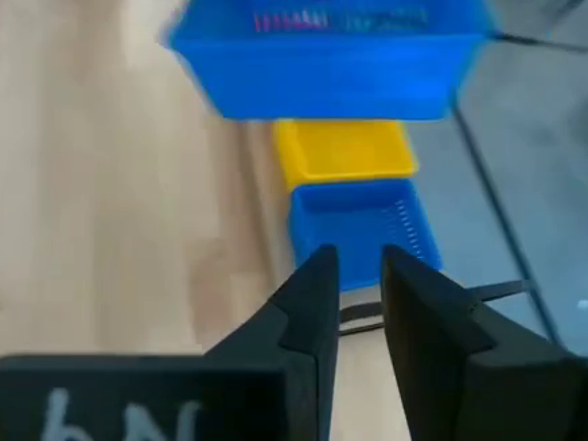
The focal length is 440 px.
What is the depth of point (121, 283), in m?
0.452
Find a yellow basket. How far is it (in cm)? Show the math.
Position in the image: (334, 151)
Edge pixels: (279, 155), (406, 141)
Size in pixels = √((406 − 279)² + (155 − 141)²) = 128 px
Real size ≈ 16.0 cm
Depth = focal length × real size ÷ size in pixels = 440 × 16.0 ÷ 128 = 55.0 cm
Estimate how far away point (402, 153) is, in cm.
53.4
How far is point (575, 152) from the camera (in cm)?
246.9
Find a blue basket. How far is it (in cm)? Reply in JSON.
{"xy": [358, 217], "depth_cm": 53.1}
